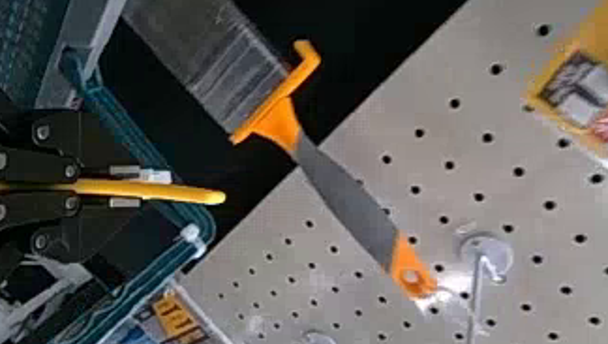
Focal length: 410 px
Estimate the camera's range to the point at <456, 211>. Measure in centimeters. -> About 27.7 centimeters.
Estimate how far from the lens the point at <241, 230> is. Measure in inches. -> About 14.3 inches.
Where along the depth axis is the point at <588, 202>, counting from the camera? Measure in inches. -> About 9.6 inches.
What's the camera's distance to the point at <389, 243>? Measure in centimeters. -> About 22.1 centimeters.
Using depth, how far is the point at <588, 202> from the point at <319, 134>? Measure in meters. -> About 0.192 meters.
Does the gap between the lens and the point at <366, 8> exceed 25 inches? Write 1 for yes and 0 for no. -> 0
